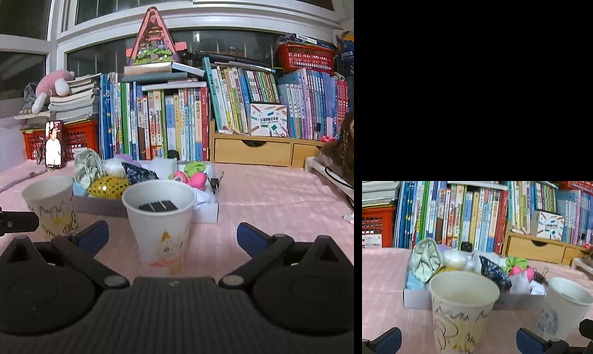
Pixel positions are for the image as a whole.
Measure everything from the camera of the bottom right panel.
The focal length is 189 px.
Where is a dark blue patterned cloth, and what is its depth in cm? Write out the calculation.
Location: (494, 272)
Endpoints: (480, 261), (510, 288)
Span in the image = √((510 − 480)² + (288 − 261)²) = 40 px
Physical span ≈ 7.4 cm
Depth = focal length × physical span / span in the image = 189 × 7.4 / 40 = 35.0 cm
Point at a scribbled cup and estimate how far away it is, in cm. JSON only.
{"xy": [461, 316], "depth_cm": 17.5}
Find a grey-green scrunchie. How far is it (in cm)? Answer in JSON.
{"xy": [426, 261], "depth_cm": 34.6}
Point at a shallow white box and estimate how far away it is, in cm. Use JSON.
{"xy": [416, 297], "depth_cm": 28.6}
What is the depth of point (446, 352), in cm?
21.0
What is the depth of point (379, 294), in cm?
31.9
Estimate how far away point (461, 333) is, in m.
0.19
